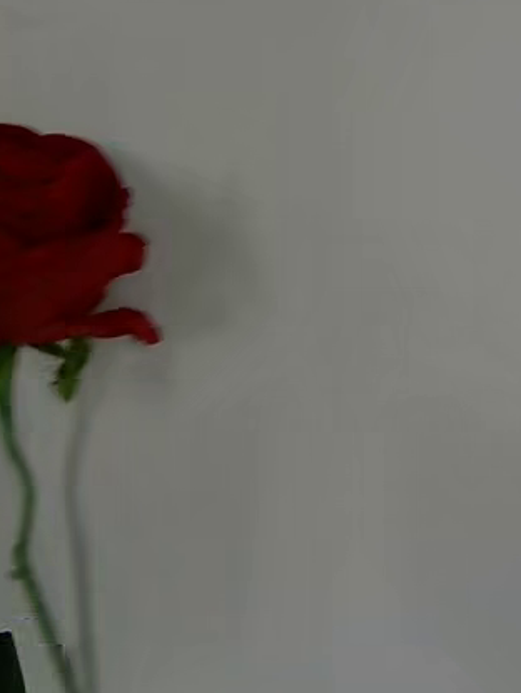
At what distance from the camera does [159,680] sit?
268mm

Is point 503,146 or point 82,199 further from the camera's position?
point 503,146

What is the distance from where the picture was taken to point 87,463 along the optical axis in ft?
0.835

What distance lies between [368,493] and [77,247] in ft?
0.464

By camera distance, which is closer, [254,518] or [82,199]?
[82,199]

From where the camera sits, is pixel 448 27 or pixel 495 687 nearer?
pixel 448 27

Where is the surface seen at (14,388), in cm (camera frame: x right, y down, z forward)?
(-9.2, 1.5, 25.1)

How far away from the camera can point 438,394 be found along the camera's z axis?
0.799ft

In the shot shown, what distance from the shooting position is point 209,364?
0.807 ft

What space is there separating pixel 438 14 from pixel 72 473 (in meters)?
0.214

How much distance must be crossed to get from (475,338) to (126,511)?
0.485 feet

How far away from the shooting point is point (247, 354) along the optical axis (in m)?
0.245

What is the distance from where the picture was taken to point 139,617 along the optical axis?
264mm

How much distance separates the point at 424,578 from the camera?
256 mm

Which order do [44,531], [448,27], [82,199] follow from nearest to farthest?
[82,199] → [448,27] → [44,531]

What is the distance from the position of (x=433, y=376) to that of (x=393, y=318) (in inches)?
1.06

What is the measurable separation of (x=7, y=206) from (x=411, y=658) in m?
0.223

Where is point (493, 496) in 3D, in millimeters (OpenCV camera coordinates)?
(90, 58, 249)

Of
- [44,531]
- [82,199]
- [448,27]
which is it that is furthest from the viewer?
[44,531]

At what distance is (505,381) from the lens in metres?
0.242

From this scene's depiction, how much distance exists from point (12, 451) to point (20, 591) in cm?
5.7

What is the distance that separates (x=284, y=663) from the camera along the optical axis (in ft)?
0.868

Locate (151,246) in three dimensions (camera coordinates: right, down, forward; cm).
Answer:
(-3.9, -3.6, 24.0)
